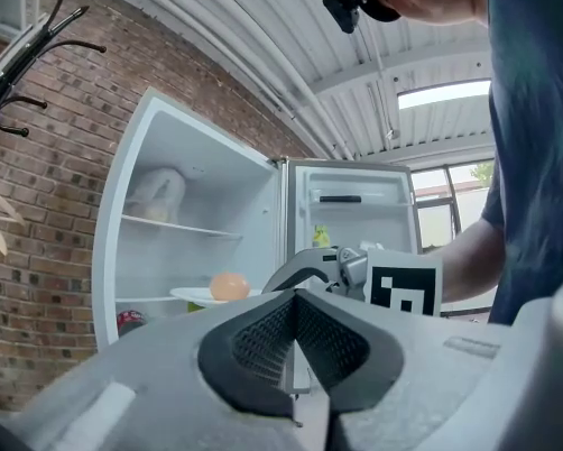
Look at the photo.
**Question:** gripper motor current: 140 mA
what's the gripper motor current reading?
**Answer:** The gripper motor current is 140 mA.

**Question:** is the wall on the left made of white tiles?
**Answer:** No, it's brown brick.

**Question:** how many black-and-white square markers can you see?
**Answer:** There's one, on the right-hand side.

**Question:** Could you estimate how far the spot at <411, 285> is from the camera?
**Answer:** 108 mm

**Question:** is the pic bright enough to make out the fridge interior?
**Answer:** Yes, it's lit well enough to see the shelves and what's on them.

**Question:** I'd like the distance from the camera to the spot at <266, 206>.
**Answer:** 604 mm

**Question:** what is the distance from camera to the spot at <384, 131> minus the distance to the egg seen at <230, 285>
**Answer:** 2013 mm

